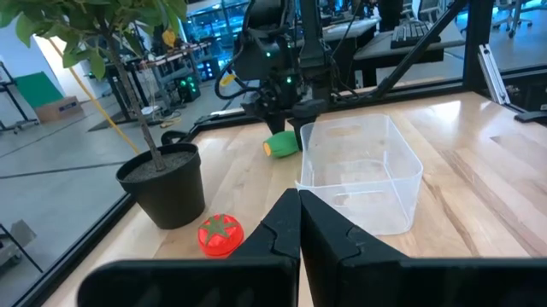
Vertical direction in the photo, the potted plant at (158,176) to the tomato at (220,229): down.
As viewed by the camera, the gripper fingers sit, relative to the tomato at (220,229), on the right.
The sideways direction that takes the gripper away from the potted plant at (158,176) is right.
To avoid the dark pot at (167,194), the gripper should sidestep right.
